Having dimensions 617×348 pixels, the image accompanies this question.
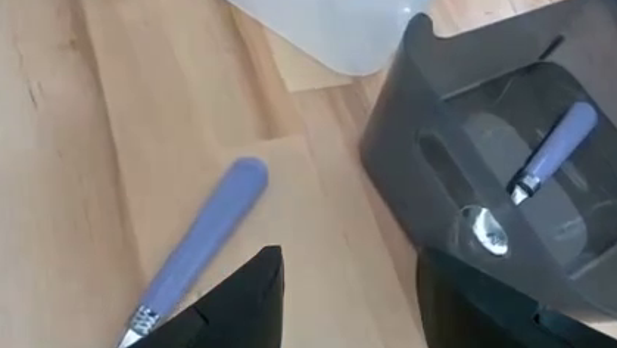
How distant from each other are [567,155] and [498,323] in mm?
246

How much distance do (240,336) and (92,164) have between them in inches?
7.15

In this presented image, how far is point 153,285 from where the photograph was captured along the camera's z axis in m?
0.20

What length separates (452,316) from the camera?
0.283ft

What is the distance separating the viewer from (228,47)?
0.27 metres

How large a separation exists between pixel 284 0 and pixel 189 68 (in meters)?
0.06

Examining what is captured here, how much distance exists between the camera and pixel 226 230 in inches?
8.45

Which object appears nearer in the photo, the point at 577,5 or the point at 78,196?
the point at 78,196

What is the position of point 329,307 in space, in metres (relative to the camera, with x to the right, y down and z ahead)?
(0.009, 0.061, 0.216)

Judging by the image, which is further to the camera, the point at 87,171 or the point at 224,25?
the point at 224,25

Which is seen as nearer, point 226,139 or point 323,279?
point 323,279

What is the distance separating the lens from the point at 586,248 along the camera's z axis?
0.26 m

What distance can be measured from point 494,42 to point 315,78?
0.10m

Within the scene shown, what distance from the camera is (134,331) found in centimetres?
18.7

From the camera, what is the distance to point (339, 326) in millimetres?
213

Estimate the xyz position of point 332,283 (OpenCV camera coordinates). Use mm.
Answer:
(11, 51, 221)

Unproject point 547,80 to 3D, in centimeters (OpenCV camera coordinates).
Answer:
(15.6, -6.1, 31.0)

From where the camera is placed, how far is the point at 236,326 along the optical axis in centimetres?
6.7

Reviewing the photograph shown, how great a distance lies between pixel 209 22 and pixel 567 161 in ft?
0.74

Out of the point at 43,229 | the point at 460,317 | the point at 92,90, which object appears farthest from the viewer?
the point at 92,90

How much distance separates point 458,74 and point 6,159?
0.23 m

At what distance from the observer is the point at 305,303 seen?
0.704ft

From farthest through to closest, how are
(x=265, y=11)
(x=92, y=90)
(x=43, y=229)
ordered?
(x=265, y=11) > (x=92, y=90) > (x=43, y=229)
